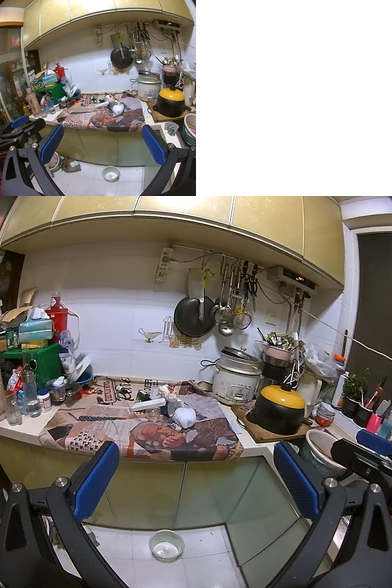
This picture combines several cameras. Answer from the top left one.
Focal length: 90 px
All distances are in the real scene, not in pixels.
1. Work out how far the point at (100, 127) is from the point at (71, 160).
approximately 0.874 m
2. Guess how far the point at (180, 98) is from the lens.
approximately 0.443 m
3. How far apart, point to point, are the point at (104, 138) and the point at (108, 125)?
approximately 0.161 m
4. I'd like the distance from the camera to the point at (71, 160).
approximately 1.040 m
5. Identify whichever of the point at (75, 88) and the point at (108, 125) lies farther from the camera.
the point at (75, 88)
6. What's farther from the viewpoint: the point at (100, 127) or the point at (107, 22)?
the point at (107, 22)
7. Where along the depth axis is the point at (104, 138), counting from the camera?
approximately 0.692 m
